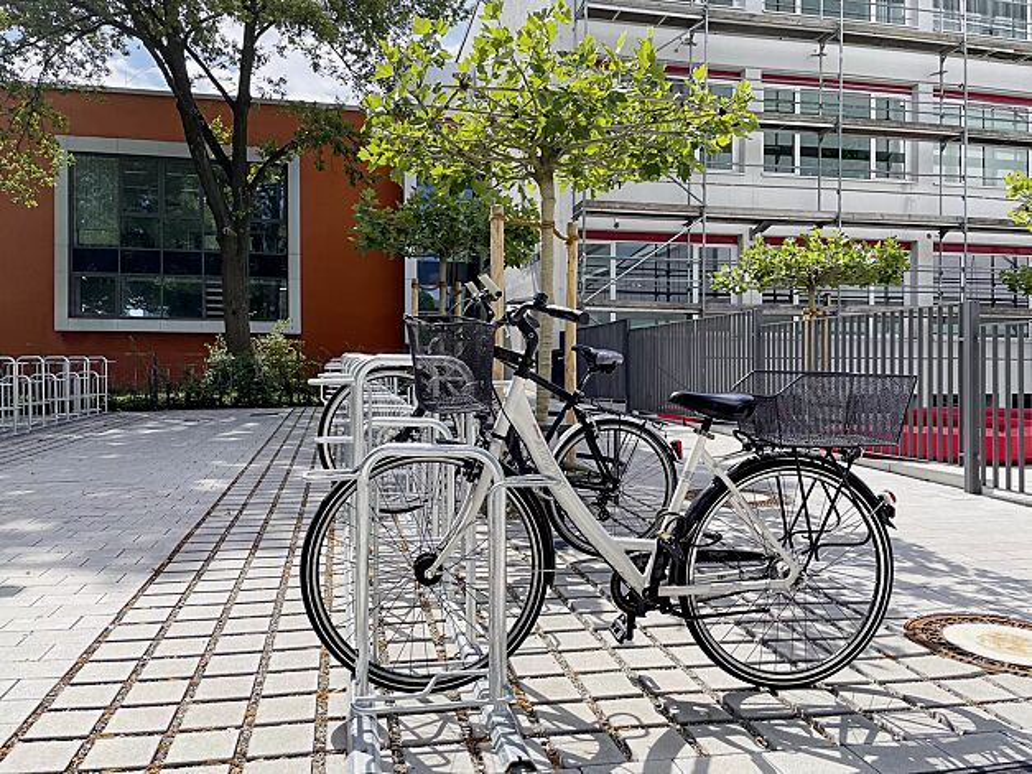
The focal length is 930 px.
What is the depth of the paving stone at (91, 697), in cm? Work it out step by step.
Edge pixels: (55, 698), (116, 694)
Actual span ~ 21.7 cm
Span in pixels = sqrt((116 - 55)**2 + (698 - 694)**2) = 61 px
Distance from the camera = focal length * actual span / span in pixels = 930 * 21.7 / 61 = 330.8 cm
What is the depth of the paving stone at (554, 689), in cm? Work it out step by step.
Edge pixels: (522, 689), (577, 689)
Actual span ~ 19.9 cm
Span in pixels = 577 - 522 = 55 px
Distance from the camera = focal length * actual span / span in pixels = 930 * 19.9 / 55 = 336.5 cm
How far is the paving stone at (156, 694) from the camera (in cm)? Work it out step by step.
Edge pixels: (126, 695), (185, 691)
Actual span ~ 21.2 cm
Span in pixels = sqrt((185 - 126)**2 + (695 - 691)**2) = 59 px
Distance from the camera = focal length * actual span / span in pixels = 930 * 21.2 / 59 = 334.2 cm
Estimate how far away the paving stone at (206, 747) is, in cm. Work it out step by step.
Edge pixels: (169, 749), (236, 743)
Actual span ~ 21.0 cm
Span in pixels = sqrt((236 - 169)**2 + (749 - 743)**2) = 67 px
Distance from the camera = focal length * actual span / span in pixels = 930 * 21.0 / 67 = 291.5 cm
